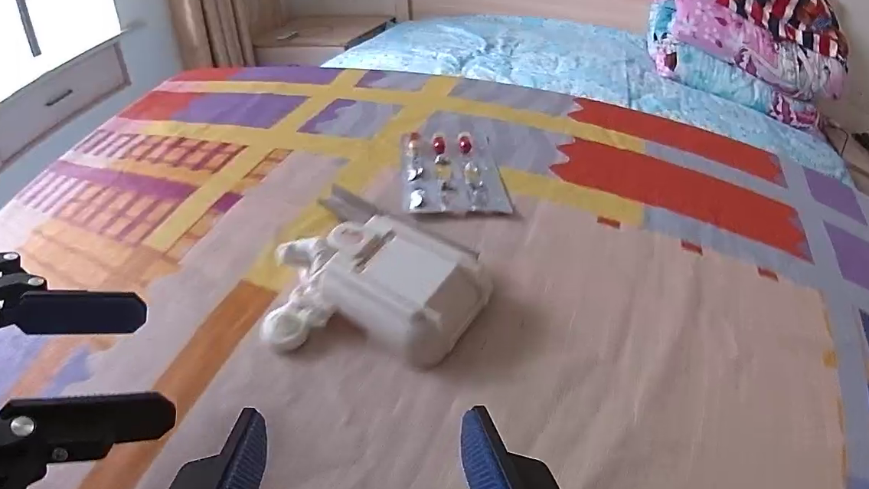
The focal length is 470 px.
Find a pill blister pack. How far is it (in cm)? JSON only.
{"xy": [447, 175], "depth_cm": 27.0}
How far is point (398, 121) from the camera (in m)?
0.33
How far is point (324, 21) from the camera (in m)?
1.80
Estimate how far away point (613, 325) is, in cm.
18.6
